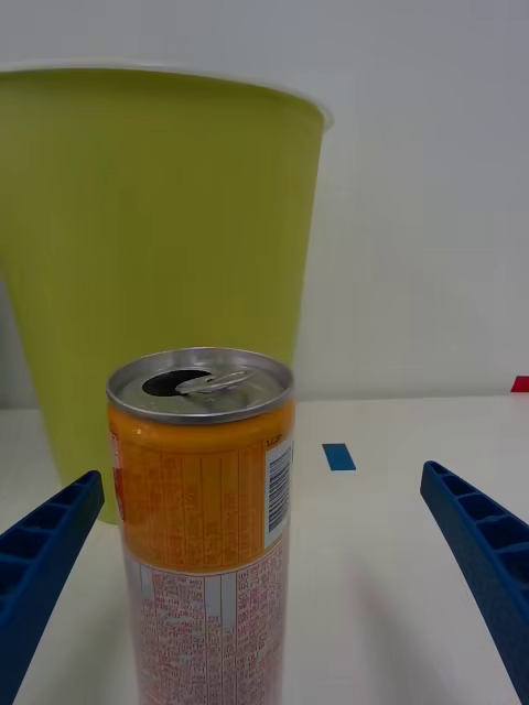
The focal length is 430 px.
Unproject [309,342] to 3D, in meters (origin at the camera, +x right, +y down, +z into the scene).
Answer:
(0.044, -0.011, 0.410)

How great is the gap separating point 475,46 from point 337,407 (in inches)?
12.35

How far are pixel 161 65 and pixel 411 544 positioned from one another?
14.32 inches

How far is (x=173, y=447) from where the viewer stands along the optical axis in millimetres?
100

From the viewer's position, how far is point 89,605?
20.2 cm

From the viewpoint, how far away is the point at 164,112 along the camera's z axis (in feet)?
0.54

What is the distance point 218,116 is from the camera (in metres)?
0.17

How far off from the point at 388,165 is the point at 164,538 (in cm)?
34.6

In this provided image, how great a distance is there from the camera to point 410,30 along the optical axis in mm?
322

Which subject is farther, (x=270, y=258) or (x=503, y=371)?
(x=503, y=371)

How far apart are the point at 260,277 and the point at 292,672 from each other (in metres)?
0.17

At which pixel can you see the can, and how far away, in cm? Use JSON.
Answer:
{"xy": [201, 518], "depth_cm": 10.6}

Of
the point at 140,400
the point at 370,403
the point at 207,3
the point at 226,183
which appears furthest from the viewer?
the point at 370,403

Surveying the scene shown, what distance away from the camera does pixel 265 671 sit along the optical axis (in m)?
0.14

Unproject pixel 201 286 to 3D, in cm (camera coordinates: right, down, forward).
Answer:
(-2.9, -3.1, 20.1)

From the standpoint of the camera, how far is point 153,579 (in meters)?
0.12

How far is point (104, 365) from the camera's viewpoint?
21.1 centimetres

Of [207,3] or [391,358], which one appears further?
[391,358]
